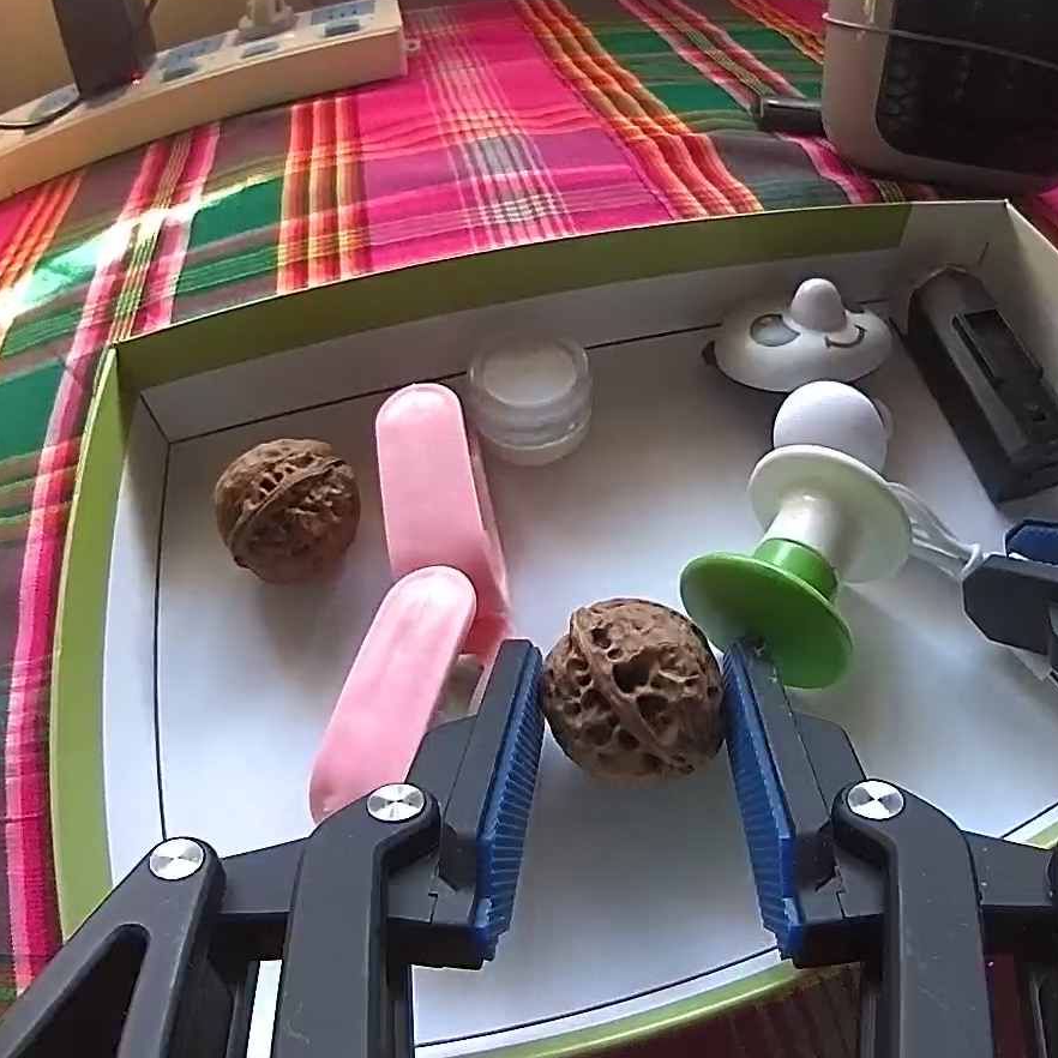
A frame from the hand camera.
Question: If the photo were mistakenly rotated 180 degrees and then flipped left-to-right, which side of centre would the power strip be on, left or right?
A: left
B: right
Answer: A: left

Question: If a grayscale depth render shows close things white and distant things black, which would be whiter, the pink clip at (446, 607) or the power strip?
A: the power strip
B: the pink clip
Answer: B: the pink clip

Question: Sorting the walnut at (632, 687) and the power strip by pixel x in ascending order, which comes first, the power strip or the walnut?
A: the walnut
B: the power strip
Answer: B: the power strip

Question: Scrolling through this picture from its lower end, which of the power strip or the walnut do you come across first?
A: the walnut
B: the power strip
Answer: A: the walnut

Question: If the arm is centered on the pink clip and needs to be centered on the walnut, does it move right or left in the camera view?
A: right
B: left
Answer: A: right

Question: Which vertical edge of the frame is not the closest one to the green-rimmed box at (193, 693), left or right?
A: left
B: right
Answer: B: right

